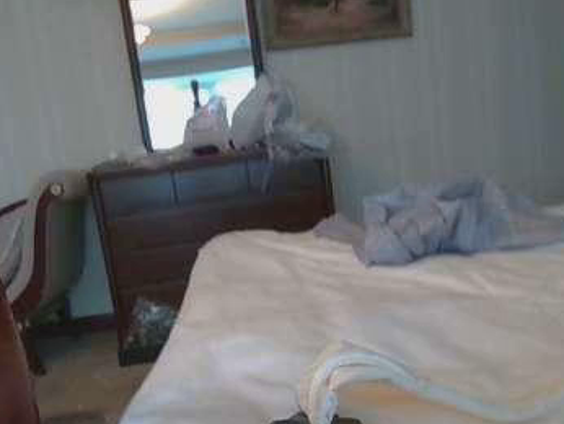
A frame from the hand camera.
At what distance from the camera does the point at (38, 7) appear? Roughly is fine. Roughly 3.45 metres.
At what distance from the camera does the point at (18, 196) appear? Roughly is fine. Roughly 3.50 metres.
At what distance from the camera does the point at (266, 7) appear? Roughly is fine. Roughly 3.53 metres.
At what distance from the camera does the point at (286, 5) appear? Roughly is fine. Roughly 3.53 metres.
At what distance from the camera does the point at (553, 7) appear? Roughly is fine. Roughly 3.65 metres.
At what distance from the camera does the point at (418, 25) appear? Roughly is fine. Roughly 3.60 metres.
